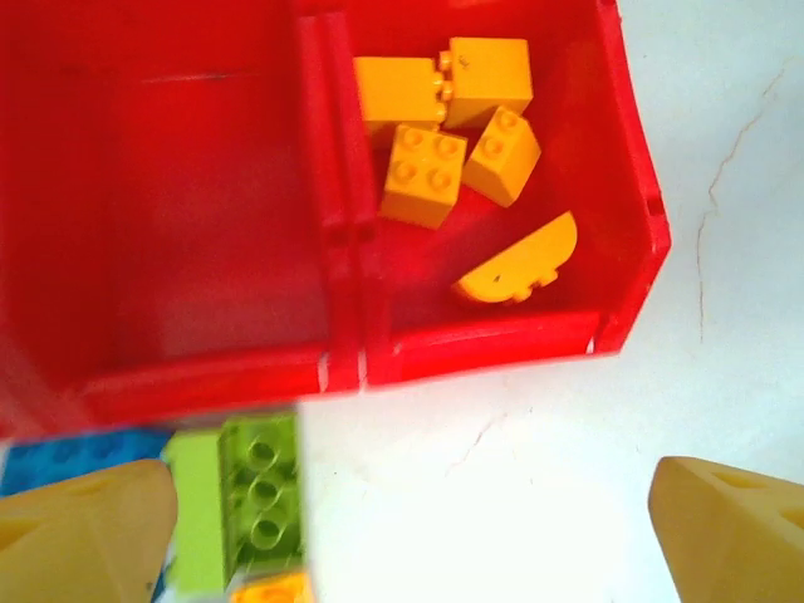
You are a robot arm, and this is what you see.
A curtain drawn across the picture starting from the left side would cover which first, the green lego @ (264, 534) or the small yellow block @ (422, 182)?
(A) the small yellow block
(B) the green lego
B

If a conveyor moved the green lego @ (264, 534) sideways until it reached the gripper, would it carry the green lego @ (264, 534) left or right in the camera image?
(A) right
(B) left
A

